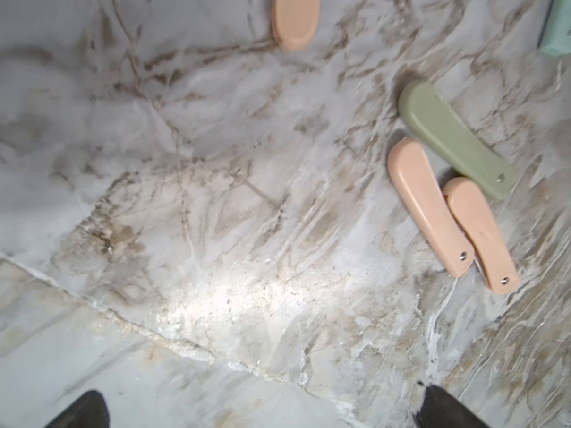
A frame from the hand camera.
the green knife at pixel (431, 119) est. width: 2.2 centimetres
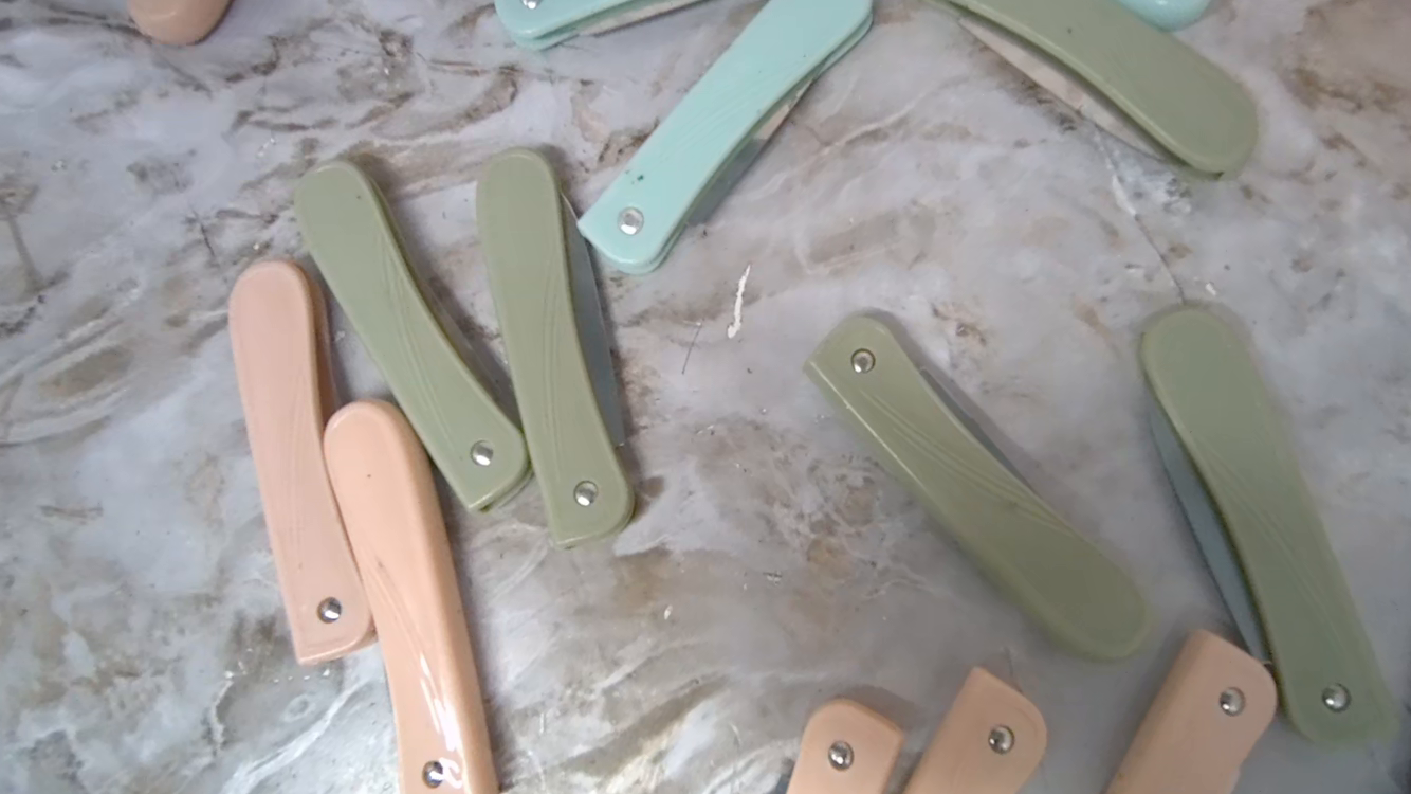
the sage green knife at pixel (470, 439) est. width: 2.0 centimetres
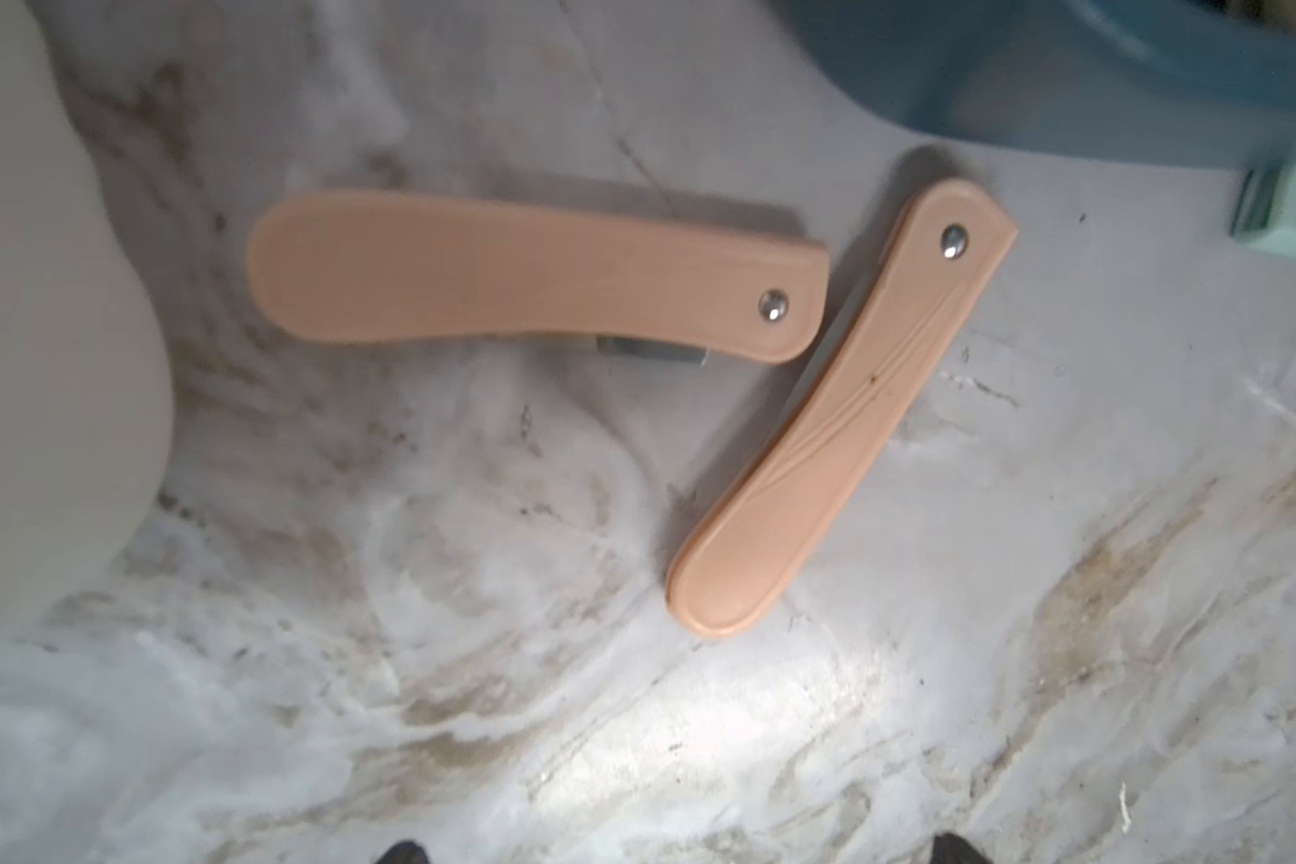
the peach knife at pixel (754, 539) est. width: 2.1 centimetres
